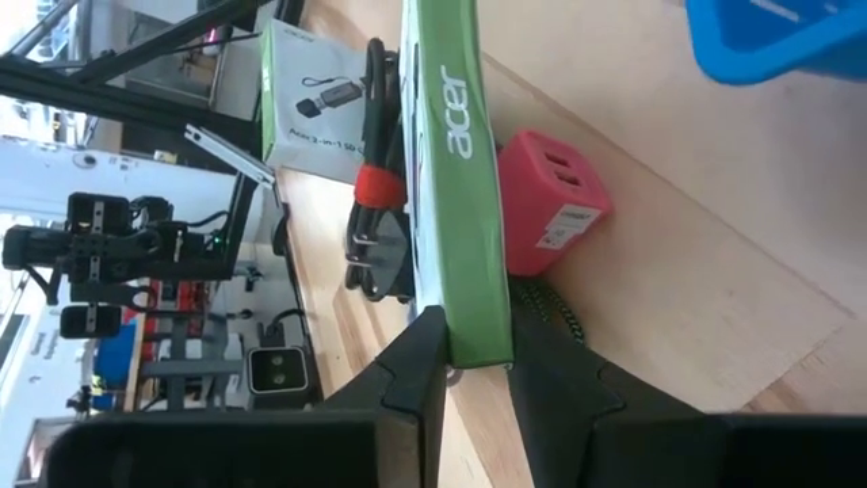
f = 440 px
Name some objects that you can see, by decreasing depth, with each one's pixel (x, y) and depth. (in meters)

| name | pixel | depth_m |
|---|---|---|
| blue plastic bin | [111, 362] | 2.753 |
| white acer box | [313, 87] | 0.249 |
| black coiled cable | [382, 129] | 0.206 |
| black coiled cable | [535, 294] | 0.162 |
| red usb charger | [552, 195] | 0.134 |
| blue plastic bin | [737, 42] | 0.068 |

